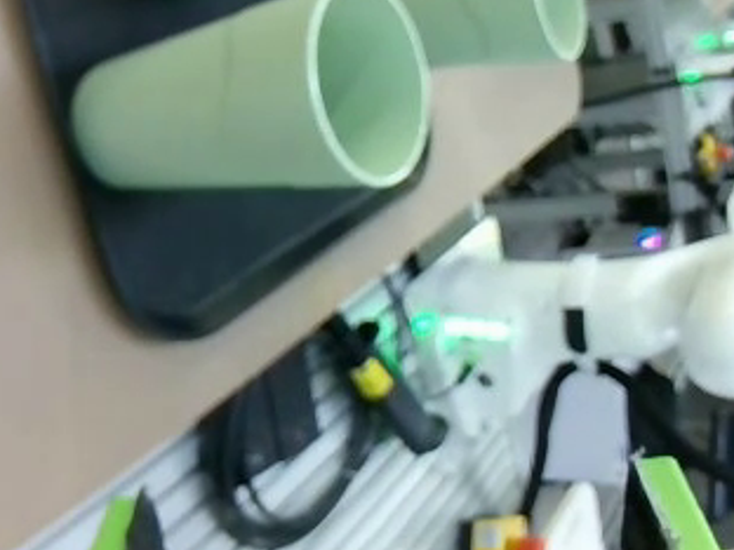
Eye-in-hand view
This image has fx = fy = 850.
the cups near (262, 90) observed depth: 0.315 meters
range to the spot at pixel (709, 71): 1.963 meters
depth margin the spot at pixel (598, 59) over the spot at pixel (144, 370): 1.973 meters
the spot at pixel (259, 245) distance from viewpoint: 0.519 meters
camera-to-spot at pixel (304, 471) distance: 0.791 meters
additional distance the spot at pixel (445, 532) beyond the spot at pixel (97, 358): 0.596 meters
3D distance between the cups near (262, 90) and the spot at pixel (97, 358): 0.179 meters
